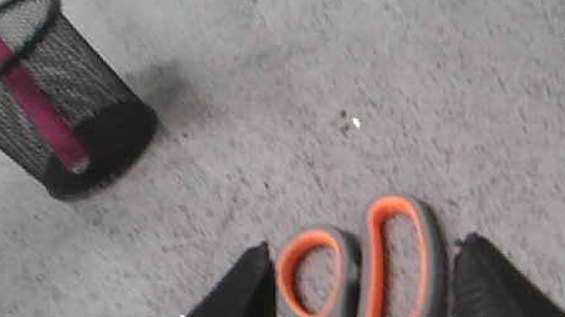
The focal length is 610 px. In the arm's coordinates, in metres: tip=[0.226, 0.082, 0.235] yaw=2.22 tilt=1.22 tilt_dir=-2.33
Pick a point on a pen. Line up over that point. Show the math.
Pen: pixel (30, 103)
Spot straight below the gripper: below the picture
Error right in the picture ≈ -0.218 m
Error up in the picture ≈ 0.197 m
Picture right, in the arm's axes = (cos(yaw), sin(yaw)) = (cos(2.22), sin(2.22)) = (-0.605, 0.797)
Picture up, in the arm's axes = (-sin(yaw), cos(yaw)) = (-0.797, -0.605)
Move = error right × picture right + error up × picture up = -0.218 × (-0.605, 0.797) + 0.197 × (-0.797, -0.605) = (-0.025, -0.293) m
New position = tip + move = (0.226, 0.082) + (-0.025, -0.293) = (0.201, -0.211) m
Length of the move = √((-0.025)² + (-0.293)²) = 0.294 m
Lined up before the move (within 0.02 m)? 0.294 ≥ 0.02, so no
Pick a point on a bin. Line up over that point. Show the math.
Bin: pixel (59, 98)
Spot straight below the gripper: below the picture
Error right in the picture ≈ -0.209 m
Error up in the picture ≈ 0.205 m
Picture right, in the arm's axes = (cos(yaw), sin(yaw)) = (cos(2.22), sin(2.22)) = (-0.605, 0.797)
Picture up, in the arm's axes = (-sin(yaw), cos(yaw)) = (-0.797, -0.605)
Move = error right × picture right + error up × picture up = -0.209 × (-0.605, 0.797) + 0.205 × (-0.797, -0.605) = (-0.037, -0.291) m
New position = tip + move = (0.226, 0.082) + (-0.037, -0.291) = (0.189, -0.209) m
Length of the move = √((-0.037)² + (-0.291)²) = 0.293 m
Lined up before the move (within 0.02 m)? 0.293 ≥ 0.02, so no
